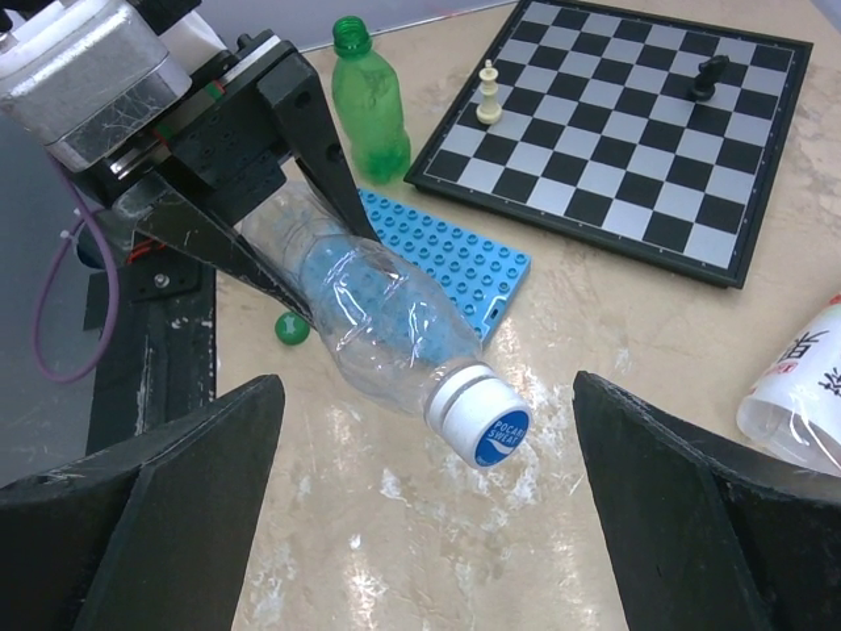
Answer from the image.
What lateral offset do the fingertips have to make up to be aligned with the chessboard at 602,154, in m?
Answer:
Right 0.163 metres.
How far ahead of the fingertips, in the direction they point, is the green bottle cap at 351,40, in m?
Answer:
0.347 metres.
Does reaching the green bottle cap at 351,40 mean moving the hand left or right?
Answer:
Left.
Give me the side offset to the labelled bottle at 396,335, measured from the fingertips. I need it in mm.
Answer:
Left 12 millimetres.
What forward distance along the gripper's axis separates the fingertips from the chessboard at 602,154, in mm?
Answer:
353 millimetres.
